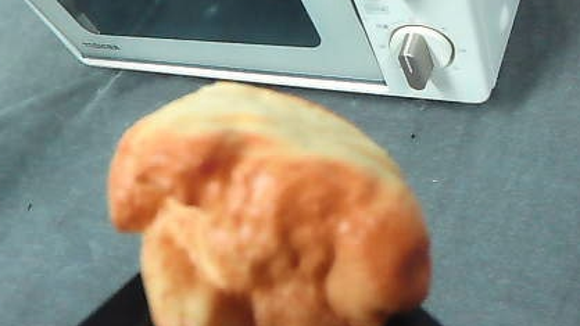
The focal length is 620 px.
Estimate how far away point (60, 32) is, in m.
0.544
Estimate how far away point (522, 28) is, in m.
0.435
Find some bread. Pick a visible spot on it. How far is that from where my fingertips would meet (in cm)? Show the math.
Where the fingertips would meet: pixel (260, 259), depth ≈ 12.3 cm
Bread: pixel (279, 222), depth ≈ 7.8 cm
Forward = object depth - fingertip depth = 7.8 - 12.3 = -4.5 cm
Right of the fingertips ≈ 0.2 cm
Down from the fingertips ≈ -1.5 cm
Distance = sqrt(forward^2 + right^2 + down^2) = sqrt((-4.5)^2 + 0.2^2 + (-1.5)^2) = 4.7 cm
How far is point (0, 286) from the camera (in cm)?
48.1
